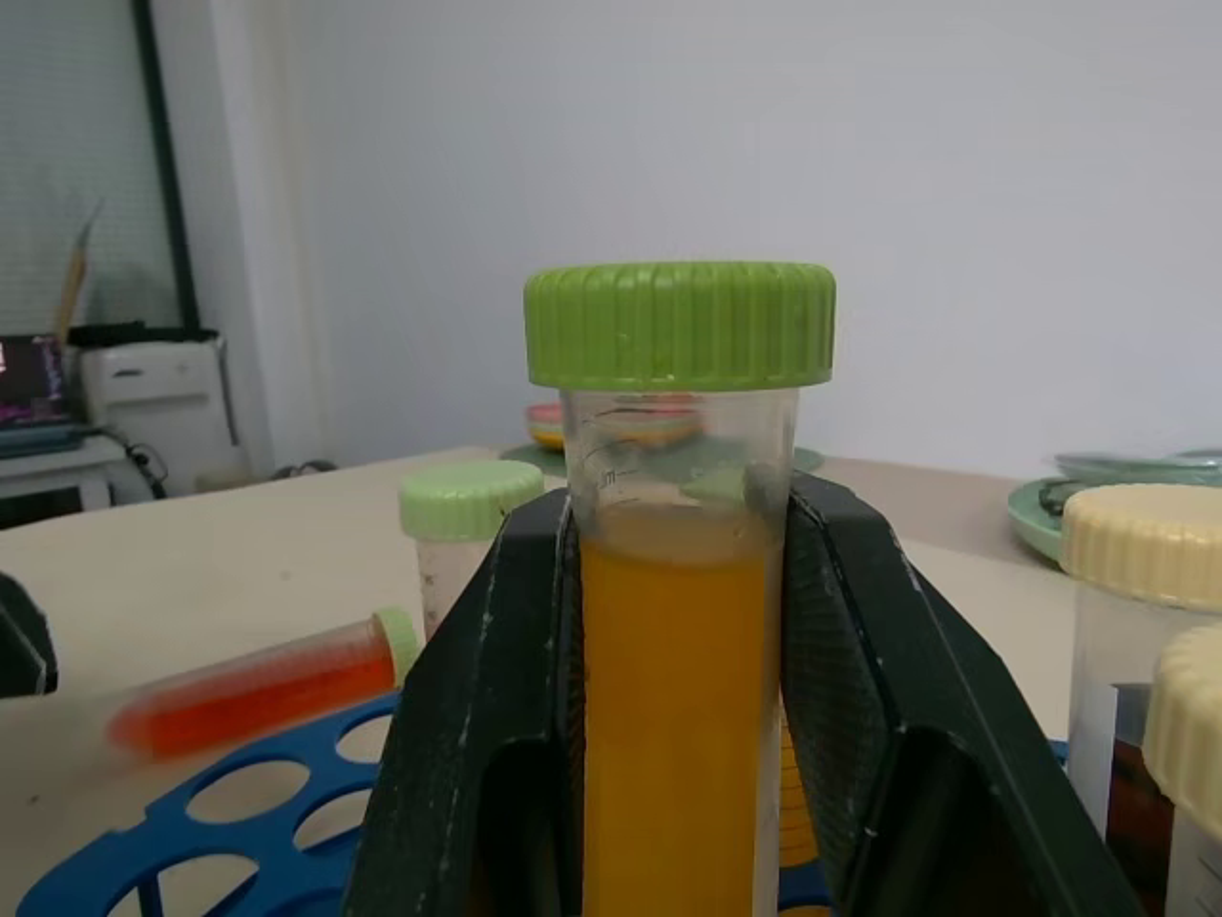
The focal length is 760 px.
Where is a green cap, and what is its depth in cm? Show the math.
Pixel: (669, 325)
Endpoints: (527, 326), (833, 326)
Apparent size = 833 - 527 = 306 px
Real size ≈ 3.1 cm
Depth = focal length × real size / apparent size = 760 × 3.1 / 306 = 7.7 cm
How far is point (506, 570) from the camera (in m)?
0.07
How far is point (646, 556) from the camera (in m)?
0.08
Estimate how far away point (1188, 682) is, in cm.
10.8
